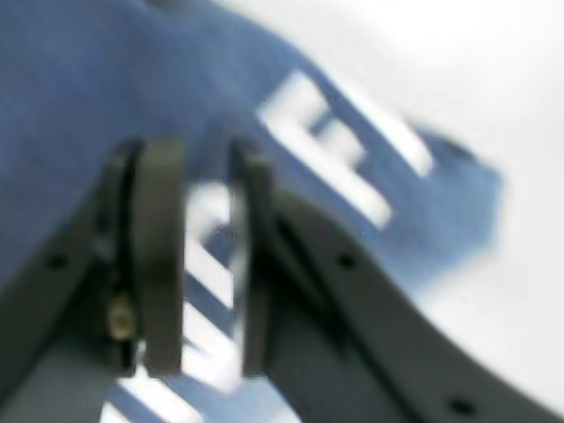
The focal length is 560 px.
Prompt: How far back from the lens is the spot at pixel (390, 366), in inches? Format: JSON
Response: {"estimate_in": 2.6}

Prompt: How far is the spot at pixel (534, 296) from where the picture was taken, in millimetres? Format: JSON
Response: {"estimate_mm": 165}

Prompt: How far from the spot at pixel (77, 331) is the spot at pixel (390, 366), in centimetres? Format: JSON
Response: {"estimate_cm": 4.1}

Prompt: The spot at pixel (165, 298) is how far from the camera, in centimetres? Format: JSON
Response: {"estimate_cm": 9.1}

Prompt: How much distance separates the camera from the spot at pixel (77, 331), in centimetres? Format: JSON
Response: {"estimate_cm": 7.5}

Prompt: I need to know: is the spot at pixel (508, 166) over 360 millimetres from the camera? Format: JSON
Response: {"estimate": false}

